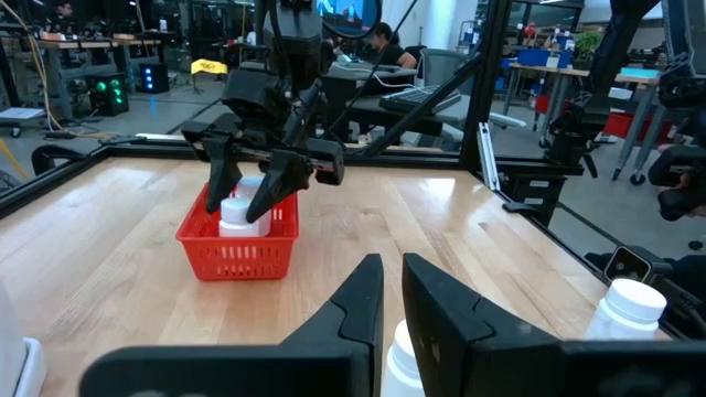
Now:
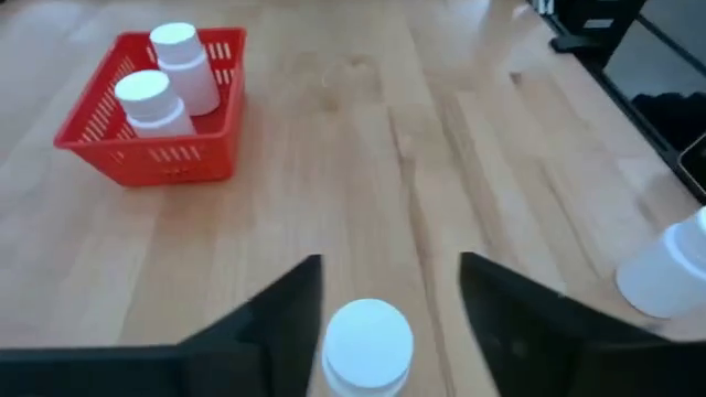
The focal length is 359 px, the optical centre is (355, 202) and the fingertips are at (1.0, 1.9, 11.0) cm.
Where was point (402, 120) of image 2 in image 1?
[406, 248]
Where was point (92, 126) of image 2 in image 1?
[194, 230]
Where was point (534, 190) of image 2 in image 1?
[511, 292]
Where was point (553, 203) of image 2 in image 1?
[526, 301]
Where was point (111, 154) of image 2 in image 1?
[207, 249]
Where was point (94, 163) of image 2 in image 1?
[190, 256]
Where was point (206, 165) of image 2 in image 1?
[272, 265]
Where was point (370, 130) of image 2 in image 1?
[384, 253]
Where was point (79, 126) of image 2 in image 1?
[189, 227]
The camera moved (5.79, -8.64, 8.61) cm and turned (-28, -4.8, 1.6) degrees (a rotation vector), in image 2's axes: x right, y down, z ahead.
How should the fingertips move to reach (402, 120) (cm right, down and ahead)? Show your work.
In image 1: (406, 248)
Lens distortion: small
Without the rotation = (406, 248) rotated by (28, 4.8, -1.6) degrees = (441, 63)
Parallax in y = 63 - 120 = -57 px
Pixels from centre = 63 - 202 = -139 px
Depth = (focal length * move down - pixels from centre * move ahead) / parallax = (359 * (-8.64) - (-139) * 8.61) / (-57) = (-3101.76 - (-1196.79)) / (-57) = -1904.97 / (-57) = 33.4 cm
Right of the camera = (x - centre x) * depth / focal length = (402 - 355) * 33.4 / 359 = 4.4 cm
Down from the camera = (y - centre y) * depth / focal length = (120 - 202) * 33.4 / 359 = -7.6 cm
From the fingertips = (right, down, depth) - fingertips = (4.4, -7.6, 33.4) - (1.0, 1.9, 11.0) = (3.4, -9.5, 22.4) cm
Is that point where the fingertips would close? no
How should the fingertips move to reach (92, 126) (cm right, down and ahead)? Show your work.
In image 1: (194, 230)
Lens distortion: small
Without the rotation = (194, 230) rotated by (28, 4.8, -1.6) degrees = (216, 52)
Parallax in x = 216 - 92 = 124 px
Pixels from centre = 216 - 355 = -139 px
Depth = (focal length * move right - pixels from centre * move ahead) / parallax = (359 * 5.79 - (-139) * 8.61) / 124 = (2078.61 - (-1196.79)) / 124 = 3275.4 / 124 = 26.4 cm
Right of the camera ≈ -19.7 cm
Down from the camera ≈ -5.7 cm
From the fingertips = (right, down, depth) - fingertips = (-19.7, -5.7, 26.4) - (1.0, 1.9, 11.0) = (-20.7, -7.6, 15.4) cm
Is that point where the fingertips would close? no
